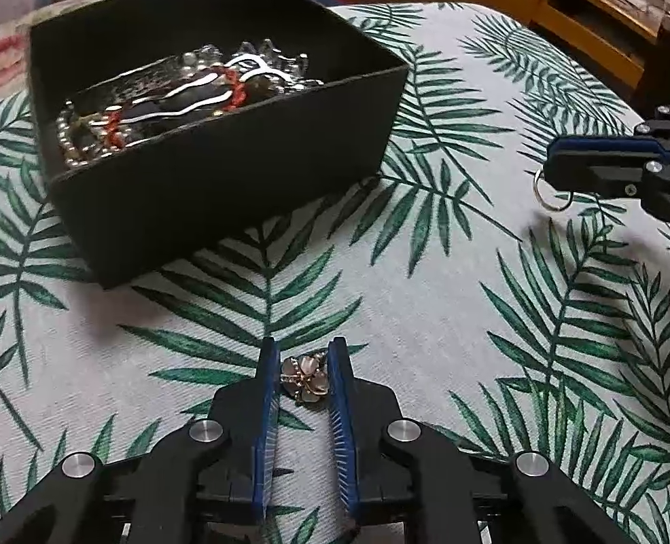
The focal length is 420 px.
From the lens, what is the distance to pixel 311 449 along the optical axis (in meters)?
0.119

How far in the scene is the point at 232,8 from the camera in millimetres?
191

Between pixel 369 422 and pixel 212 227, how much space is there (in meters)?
0.089

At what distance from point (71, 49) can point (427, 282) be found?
0.198 meters

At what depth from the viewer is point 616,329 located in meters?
0.160

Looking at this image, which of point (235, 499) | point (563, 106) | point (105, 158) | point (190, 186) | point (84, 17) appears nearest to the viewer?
point (235, 499)

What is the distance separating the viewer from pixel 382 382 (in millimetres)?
135

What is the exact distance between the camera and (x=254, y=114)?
0.113 metres

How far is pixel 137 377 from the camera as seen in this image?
0.397 feet

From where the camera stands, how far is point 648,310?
0.170 m

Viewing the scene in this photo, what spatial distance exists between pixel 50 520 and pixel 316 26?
200mm

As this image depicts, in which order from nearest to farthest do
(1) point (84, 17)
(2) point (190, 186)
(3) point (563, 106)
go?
(2) point (190, 186)
(1) point (84, 17)
(3) point (563, 106)

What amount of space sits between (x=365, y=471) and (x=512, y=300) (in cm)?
11.0

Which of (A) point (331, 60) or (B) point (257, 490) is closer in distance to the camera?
(B) point (257, 490)

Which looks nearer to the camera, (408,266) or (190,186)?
(190,186)

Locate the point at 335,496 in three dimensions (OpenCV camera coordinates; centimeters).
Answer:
(0.1, 6.7, 11.2)

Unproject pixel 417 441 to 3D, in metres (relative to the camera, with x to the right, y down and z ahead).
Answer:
(0.017, 0.035, 0.080)

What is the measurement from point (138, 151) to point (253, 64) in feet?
0.335

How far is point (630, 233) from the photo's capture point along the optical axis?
197 mm

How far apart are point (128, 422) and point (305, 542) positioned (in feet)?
0.212

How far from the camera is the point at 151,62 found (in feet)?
0.608

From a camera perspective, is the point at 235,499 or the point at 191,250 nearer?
the point at 235,499

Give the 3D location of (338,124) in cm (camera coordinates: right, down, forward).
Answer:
(0.2, -5.1, 13.9)
